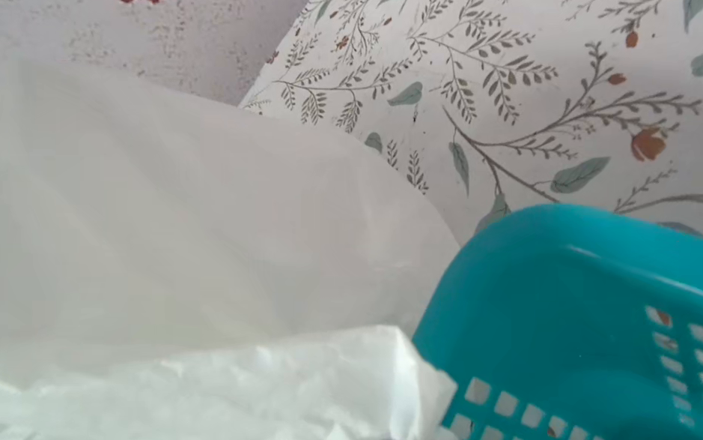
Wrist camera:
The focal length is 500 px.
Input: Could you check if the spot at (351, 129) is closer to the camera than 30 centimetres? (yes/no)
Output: no
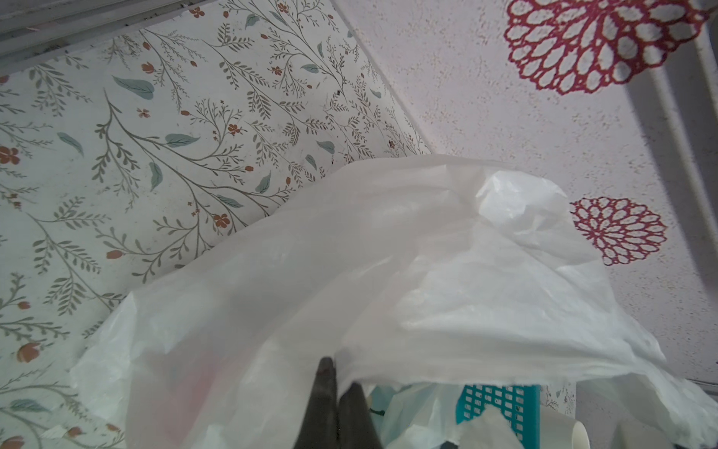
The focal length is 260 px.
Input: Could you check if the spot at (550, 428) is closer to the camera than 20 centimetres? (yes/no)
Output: no
